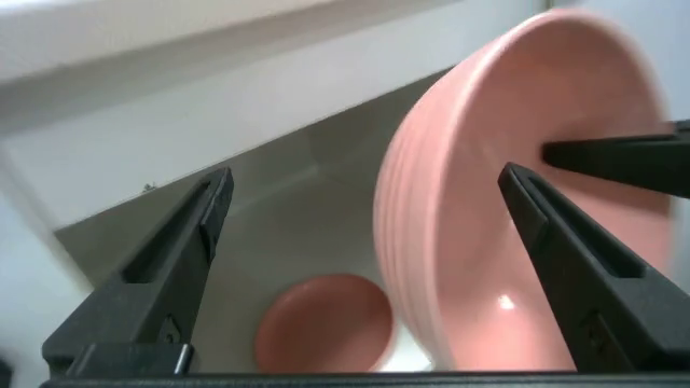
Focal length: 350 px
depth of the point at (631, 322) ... 2.9 inches
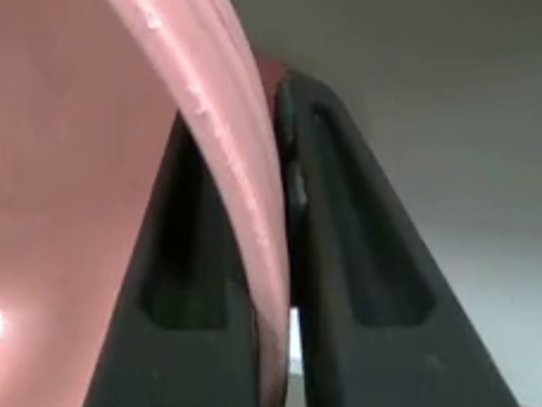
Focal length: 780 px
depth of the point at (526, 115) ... 17.0 inches
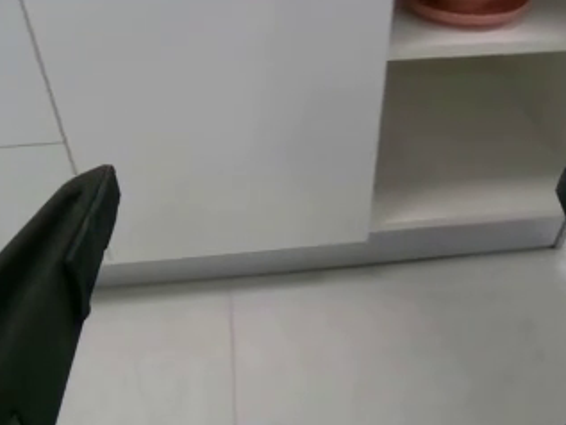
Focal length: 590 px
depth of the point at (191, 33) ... 25.0 inches
